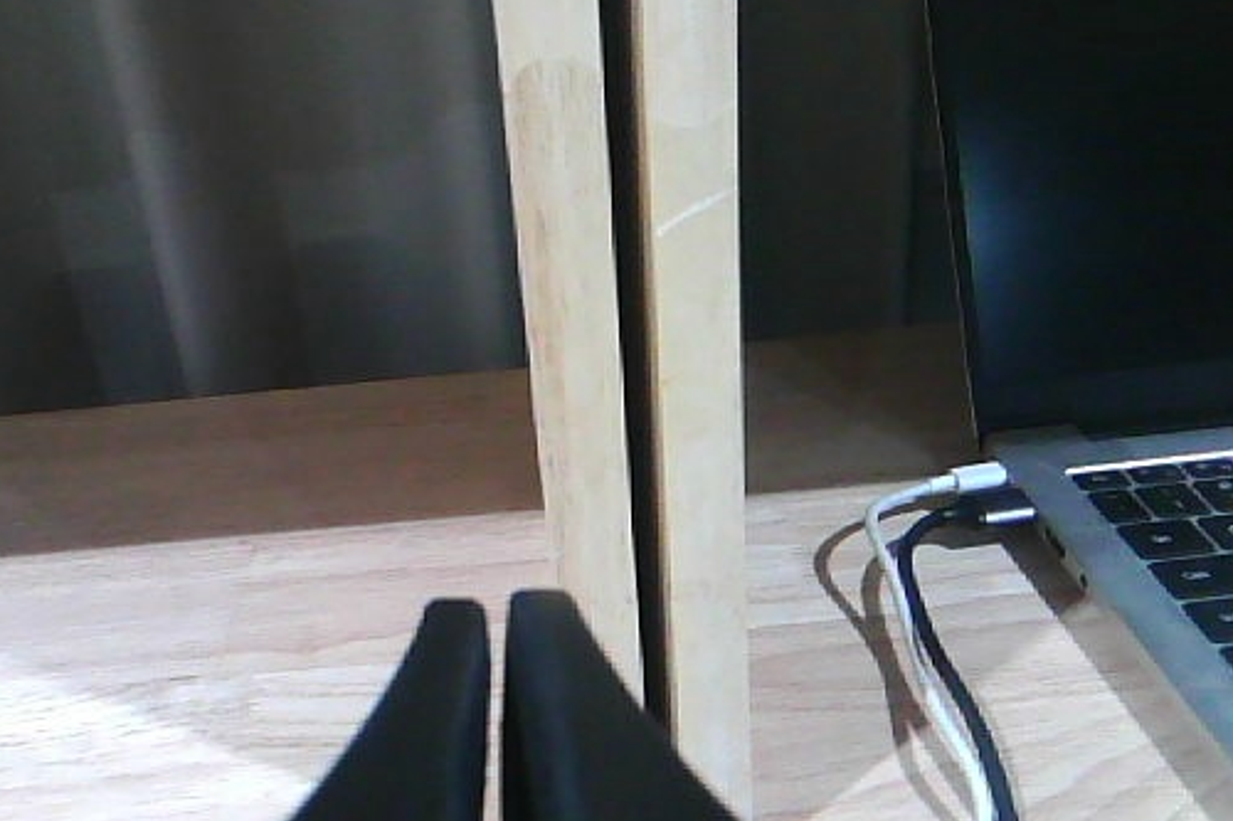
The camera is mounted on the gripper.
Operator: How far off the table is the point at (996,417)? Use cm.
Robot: About 2.1cm.
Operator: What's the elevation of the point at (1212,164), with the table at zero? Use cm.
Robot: About 9.5cm.
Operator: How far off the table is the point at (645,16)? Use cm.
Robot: About 20.5cm.
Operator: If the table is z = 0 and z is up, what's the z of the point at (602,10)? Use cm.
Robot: About 20.5cm.
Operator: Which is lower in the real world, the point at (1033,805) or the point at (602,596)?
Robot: The point at (1033,805).
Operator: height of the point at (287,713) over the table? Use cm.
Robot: About 0.0cm.
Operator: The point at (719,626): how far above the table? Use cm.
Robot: About 7.2cm.
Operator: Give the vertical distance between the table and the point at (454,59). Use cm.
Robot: About 12.9cm.
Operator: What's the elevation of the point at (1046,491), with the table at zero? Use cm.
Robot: About 1.5cm.
